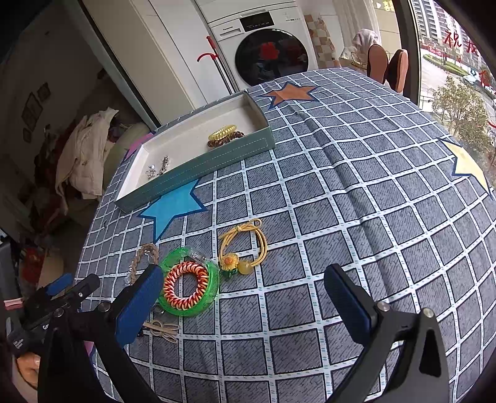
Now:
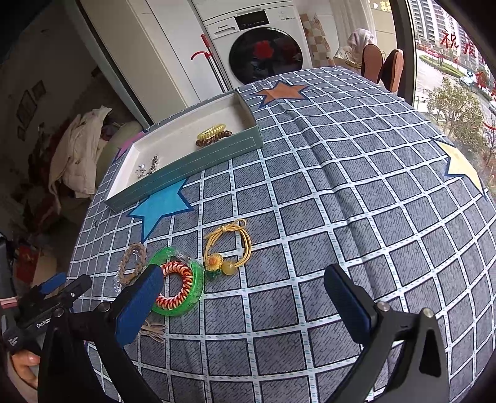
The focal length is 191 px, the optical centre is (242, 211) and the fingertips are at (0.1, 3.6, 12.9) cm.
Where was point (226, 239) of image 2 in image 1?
[241, 239]
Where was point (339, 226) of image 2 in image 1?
[353, 225]
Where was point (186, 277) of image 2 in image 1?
[201, 277]
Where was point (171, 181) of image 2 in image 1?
[183, 181]
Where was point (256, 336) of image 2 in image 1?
[272, 335]
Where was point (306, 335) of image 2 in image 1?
[322, 333]
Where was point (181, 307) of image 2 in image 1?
[196, 308]
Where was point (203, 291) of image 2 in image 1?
[218, 291]
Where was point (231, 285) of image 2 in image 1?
[247, 284]
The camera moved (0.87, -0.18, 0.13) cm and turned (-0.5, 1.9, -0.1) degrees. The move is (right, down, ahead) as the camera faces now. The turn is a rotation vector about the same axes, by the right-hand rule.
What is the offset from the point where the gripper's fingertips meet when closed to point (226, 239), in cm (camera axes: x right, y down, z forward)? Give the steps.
Match in image 1: (241, 239)
Lens distortion: small
With the camera's turn undone = (241, 239) rotated by (0.5, -1.9, 0.1) degrees = (235, 237)
Disparity in x = 235 - 226 = 9 px, too small to triangulate
Depth ≈ 19.1 cm
Right of the camera = (x - centre x) × depth / focal length = (226 - 242) × 19.1 / 191 = -1.6 cm
Down from the camera = (y - centre y) × depth / focal length = (239 - 211) × 19.1 / 191 = 2.8 cm
Offset = (right, down, depth) - fingertips = (-1.6, 2.8, 19.1) - (0.1, 3.6, 12.9) = (-1.7, -0.8, 6.2) cm
Would the fingertips close on that exact spot? no
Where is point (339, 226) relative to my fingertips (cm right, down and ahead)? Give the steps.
Match in image 1: (353, 225)
Lens distortion: too large to triangulate
Depth ≈ 15.8 cm
Right of the camera ≈ 8.8 cm
Down from the camera ≈ 1.3 cm
Offset = (right, down, depth) - fingertips = (8.8, 1.3, 15.8) - (0.1, 3.6, 12.9) = (8.7, -2.3, 2.9) cm
Would the fingertips close on that exact spot? no
